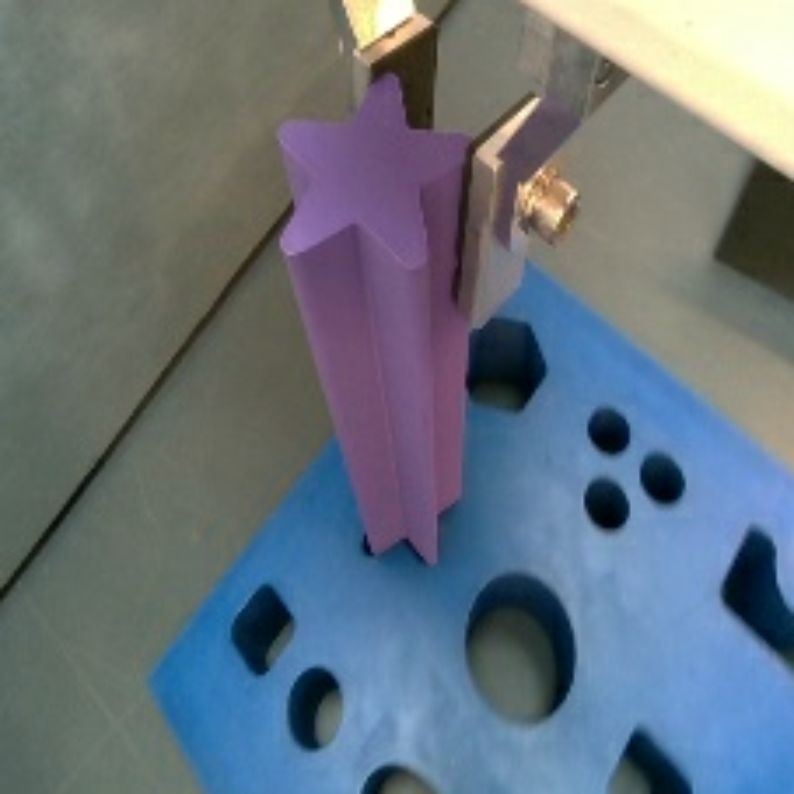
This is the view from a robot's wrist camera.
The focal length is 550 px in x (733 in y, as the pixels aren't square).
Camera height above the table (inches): 11.1
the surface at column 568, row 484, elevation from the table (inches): 1.9
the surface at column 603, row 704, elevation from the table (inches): 1.9
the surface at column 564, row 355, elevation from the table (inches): 2.0
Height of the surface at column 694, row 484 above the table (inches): 1.9
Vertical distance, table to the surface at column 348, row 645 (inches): 1.9
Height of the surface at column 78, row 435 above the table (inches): 0.7
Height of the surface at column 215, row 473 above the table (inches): 0.0
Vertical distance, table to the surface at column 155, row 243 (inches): 1.6
